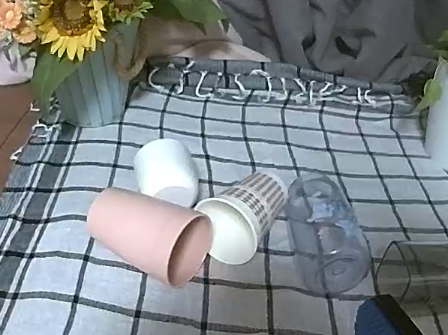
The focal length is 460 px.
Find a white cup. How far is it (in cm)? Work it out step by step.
Position in the image: (168, 169)
Opposite edges: (134, 159), (198, 178)
Span in the image = √((198 − 134)² + (178 − 159)²) = 67 px
Real span ≈ 7.3 cm
Distance from the camera = focal length × real span ÷ span in the image = 460 × 7.3 ÷ 67 = 50.1 cm
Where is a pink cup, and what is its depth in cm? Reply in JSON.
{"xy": [148, 232], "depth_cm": 39.6}
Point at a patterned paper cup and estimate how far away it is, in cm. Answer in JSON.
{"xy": [241, 214], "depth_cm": 41.1}
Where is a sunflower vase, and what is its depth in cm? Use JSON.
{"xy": [93, 94], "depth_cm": 61.8}
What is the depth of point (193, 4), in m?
0.618
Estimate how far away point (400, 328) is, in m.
0.089
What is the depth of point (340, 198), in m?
0.430
